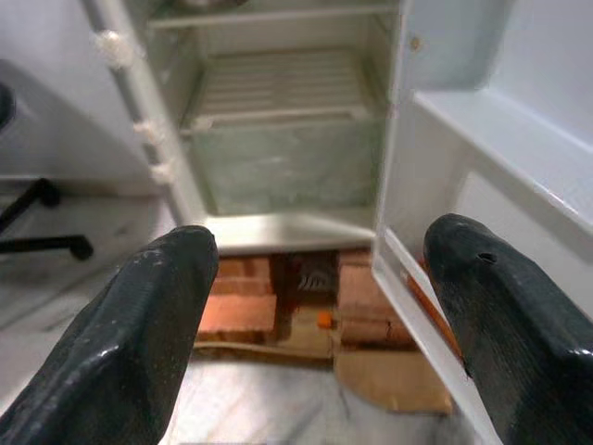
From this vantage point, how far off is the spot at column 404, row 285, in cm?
55.0
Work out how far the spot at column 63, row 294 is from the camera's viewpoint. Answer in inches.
39.4
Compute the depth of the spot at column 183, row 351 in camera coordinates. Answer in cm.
7.8
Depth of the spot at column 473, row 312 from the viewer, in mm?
77
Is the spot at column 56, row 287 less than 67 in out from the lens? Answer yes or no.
yes
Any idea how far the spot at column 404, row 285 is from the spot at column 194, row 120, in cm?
43.2
